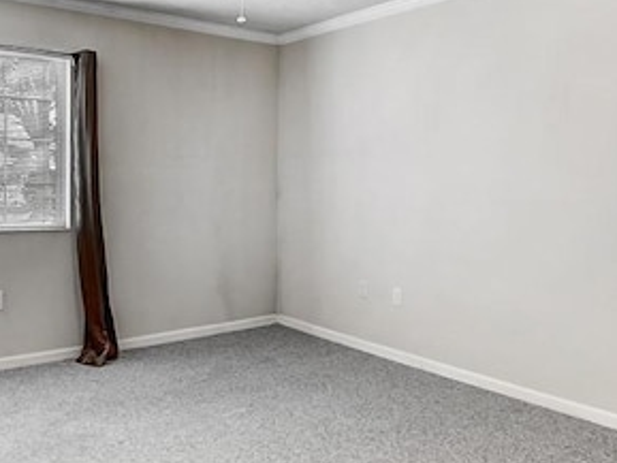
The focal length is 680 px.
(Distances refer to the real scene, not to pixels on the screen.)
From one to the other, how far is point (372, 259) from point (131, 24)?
2.40 metres

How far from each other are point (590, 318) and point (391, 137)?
175 centimetres

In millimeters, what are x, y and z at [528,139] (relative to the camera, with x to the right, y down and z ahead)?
(1229, -525, 3893)

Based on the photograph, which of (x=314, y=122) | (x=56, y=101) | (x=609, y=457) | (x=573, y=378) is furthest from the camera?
(x=314, y=122)

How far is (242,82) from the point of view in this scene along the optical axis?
537 cm

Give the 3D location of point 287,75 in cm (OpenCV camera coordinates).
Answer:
(-18, -128, 551)

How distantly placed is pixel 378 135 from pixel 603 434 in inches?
91.0

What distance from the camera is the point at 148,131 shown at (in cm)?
487

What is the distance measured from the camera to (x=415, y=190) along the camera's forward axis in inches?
180

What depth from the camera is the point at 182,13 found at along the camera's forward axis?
4824mm

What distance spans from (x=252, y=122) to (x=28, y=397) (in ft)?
8.89

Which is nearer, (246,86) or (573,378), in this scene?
(573,378)

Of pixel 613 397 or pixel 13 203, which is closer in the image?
pixel 613 397

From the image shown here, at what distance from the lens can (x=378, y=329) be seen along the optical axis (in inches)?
192

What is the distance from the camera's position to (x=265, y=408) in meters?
3.70

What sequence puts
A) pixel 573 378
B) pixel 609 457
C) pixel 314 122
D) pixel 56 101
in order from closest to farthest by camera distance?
pixel 609 457
pixel 573 378
pixel 56 101
pixel 314 122

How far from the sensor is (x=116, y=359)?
4.57 meters

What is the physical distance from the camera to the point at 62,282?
4.54 m

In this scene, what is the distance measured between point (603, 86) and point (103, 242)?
321 centimetres

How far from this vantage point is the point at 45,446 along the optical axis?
3.13 m

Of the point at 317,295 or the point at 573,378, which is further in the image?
the point at 317,295

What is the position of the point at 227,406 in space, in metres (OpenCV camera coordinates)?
(-0.44, 0.93, 3.73)

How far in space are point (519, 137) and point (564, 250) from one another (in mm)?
681
